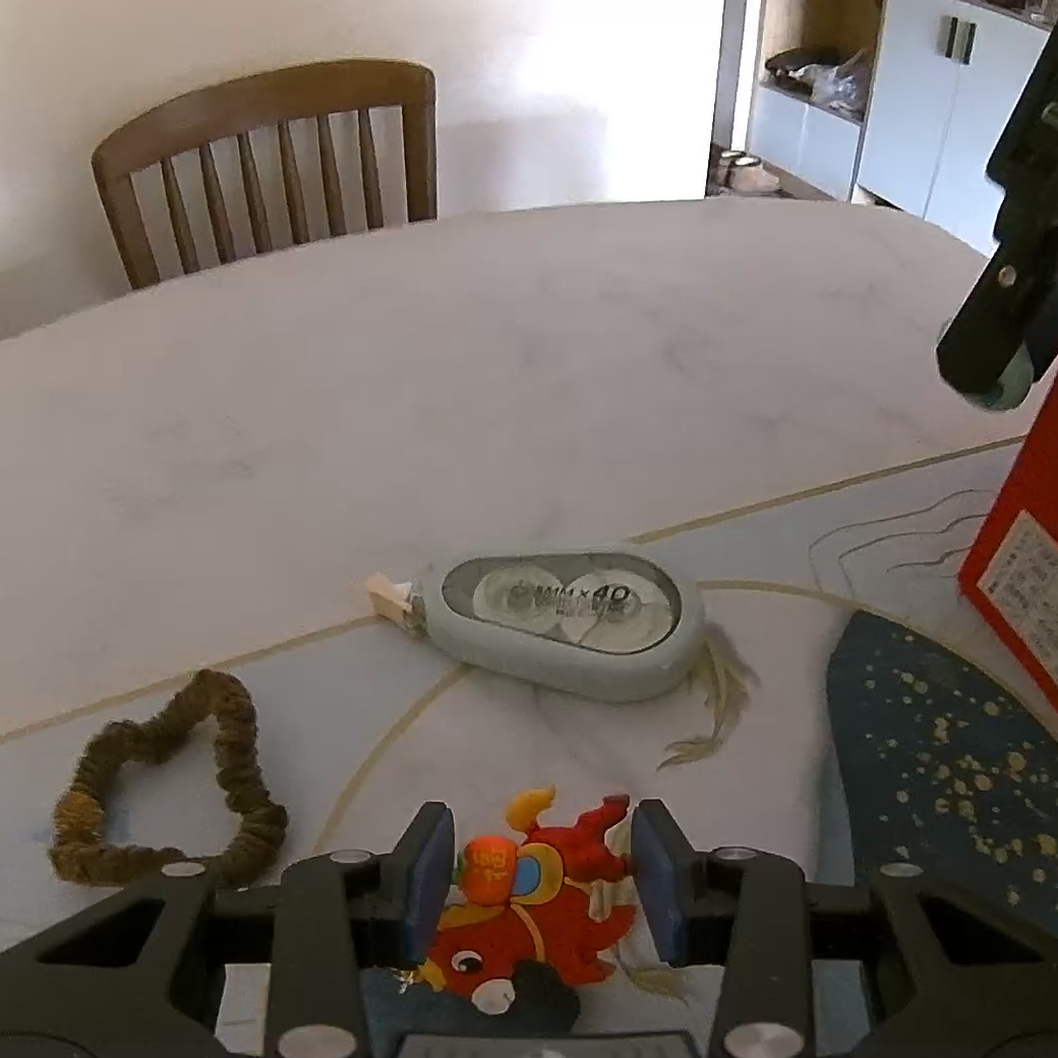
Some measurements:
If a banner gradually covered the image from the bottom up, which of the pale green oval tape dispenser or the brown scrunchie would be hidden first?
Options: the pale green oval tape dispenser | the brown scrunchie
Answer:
the brown scrunchie
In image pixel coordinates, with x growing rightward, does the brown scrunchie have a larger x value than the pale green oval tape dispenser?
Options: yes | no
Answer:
no
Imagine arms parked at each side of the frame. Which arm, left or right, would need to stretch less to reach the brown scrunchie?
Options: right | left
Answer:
left
